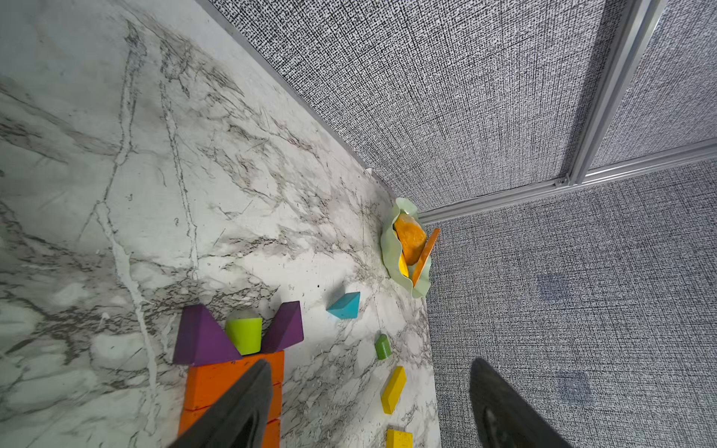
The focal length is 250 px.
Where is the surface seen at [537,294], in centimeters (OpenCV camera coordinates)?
(46.6, 16.7, 68.1)

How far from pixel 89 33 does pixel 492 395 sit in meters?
0.316

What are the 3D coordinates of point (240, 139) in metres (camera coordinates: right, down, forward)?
(-0.140, -0.093, 0.281)

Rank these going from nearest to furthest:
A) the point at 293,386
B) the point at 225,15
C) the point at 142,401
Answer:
the point at 142,401 < the point at 293,386 < the point at 225,15

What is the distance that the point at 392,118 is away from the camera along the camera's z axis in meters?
0.499

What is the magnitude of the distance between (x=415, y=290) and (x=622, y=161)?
63.3cm

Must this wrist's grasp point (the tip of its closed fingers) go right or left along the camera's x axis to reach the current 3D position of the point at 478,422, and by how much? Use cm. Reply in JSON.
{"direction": "right", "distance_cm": 3.1}

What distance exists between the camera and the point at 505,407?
67 mm

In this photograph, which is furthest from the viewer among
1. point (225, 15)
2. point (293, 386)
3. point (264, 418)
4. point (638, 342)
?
point (638, 342)

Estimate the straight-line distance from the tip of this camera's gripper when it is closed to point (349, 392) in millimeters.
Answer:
328

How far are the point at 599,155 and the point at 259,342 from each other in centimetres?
83.2

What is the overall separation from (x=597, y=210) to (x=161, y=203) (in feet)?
3.002

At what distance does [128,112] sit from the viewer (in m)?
0.194

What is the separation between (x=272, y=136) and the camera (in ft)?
1.067

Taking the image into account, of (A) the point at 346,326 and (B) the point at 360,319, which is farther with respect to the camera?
(B) the point at 360,319

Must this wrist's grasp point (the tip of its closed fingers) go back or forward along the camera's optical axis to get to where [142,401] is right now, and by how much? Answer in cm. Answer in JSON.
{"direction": "forward", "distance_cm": 7.7}

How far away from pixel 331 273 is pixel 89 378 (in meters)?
0.260

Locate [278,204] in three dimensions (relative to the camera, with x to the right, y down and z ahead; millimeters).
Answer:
(-109, -29, 314)

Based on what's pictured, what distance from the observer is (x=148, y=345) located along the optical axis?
0.593 feet

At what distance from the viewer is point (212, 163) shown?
9.73 inches

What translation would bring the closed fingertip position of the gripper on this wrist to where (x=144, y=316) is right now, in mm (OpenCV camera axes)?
(-161, 9, 86)

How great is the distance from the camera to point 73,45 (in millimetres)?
173

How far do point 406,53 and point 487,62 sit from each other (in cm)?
13.4

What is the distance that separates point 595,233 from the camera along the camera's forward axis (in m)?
0.659

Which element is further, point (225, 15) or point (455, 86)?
point (455, 86)

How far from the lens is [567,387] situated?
1.970 ft

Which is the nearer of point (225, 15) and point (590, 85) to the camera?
point (225, 15)
